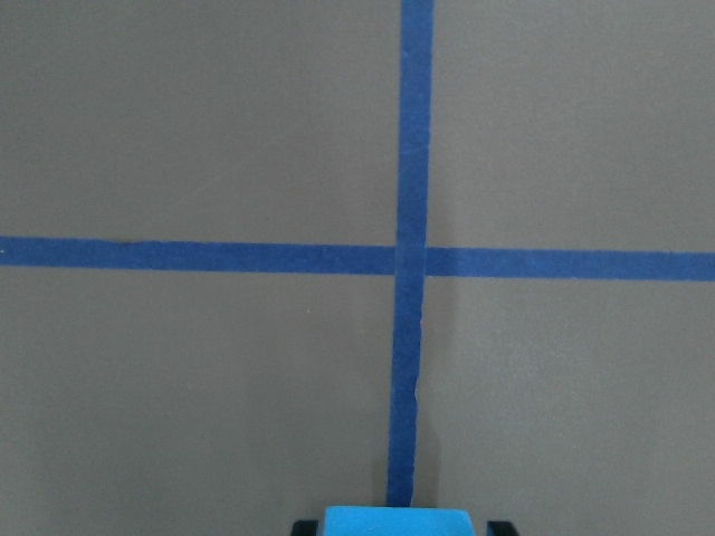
Input: Any idea how far the spot at pixel <231, 346> is from the spot at pixel <592, 18>?
A) 7.4cm
B) 15.7cm
C) 3.5cm
Output: B
Input: Is the spot at pixel <146, 233> less than 7cm from the camera?
A) No
B) Yes
Output: A
Input: Estimate the real-world distance between the spot at pixel <531, 394> and the spot at pixel <422, 248>.
A) 23.7cm
B) 6.6cm
C) 12.5cm
Output: B
Input: Is the spot at pixel <646, 270> less than 13cm from the camera?
A) Yes
B) No
Output: B
Input: how far away is the spot at pixel <231, 346> from the camera in this shot
A) 12.3cm
B) 17.8cm
C) 8.5cm
Output: B
Input: Depth reading at the spot at pixel <486, 324>?
A) 17.8cm
B) 28.0cm
Output: A
Input: Out of the spot at pixel <592, 18> and the spot at pixel <531, 394>, which is closer in?
A) the spot at pixel <531, 394>
B) the spot at pixel <592, 18>
Output: B
